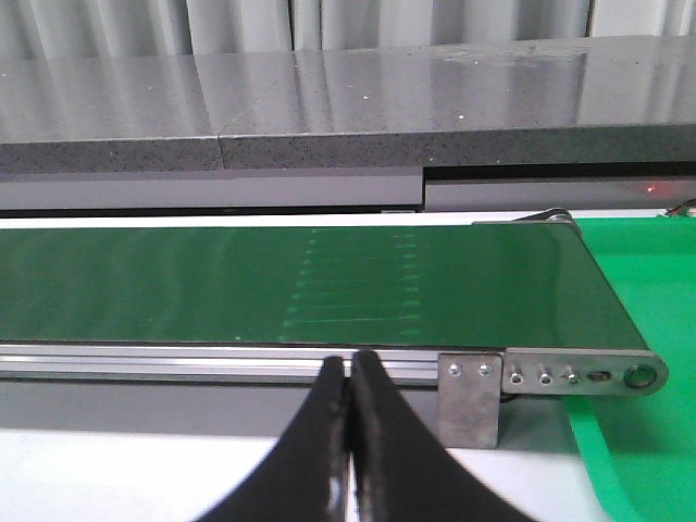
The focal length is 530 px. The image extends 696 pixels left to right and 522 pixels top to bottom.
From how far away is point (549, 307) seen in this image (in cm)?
31.4

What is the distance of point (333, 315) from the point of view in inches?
12.60

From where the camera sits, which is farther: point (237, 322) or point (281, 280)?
point (281, 280)

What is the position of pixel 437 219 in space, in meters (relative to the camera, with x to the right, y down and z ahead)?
(0.103, -0.032, 0.590)

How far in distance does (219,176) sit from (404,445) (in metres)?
0.56

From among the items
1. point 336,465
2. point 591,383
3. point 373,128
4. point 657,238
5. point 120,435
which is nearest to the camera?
point 336,465

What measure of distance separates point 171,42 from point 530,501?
113.2 cm

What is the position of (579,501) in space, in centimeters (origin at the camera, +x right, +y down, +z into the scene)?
(12.2, 13.2, 28.2)

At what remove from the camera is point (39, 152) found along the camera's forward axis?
607mm

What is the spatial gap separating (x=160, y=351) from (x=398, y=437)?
0.838ft

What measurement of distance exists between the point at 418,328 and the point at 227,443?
138mm

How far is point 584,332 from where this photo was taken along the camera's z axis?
0.959 feet

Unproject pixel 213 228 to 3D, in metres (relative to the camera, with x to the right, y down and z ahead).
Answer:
(-0.106, -0.016, 0.433)

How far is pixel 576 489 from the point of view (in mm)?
288

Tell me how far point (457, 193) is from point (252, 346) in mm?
366

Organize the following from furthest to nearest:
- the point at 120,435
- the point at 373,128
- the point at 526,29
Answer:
1. the point at 526,29
2. the point at 373,128
3. the point at 120,435

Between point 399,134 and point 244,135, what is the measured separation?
16.6 cm

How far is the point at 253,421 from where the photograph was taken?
0.34 meters

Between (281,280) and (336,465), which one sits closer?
(336,465)

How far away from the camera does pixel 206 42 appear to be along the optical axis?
3.779 ft

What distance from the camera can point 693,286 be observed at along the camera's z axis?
17.57 inches

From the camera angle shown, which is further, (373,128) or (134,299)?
(373,128)

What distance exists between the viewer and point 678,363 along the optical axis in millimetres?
366
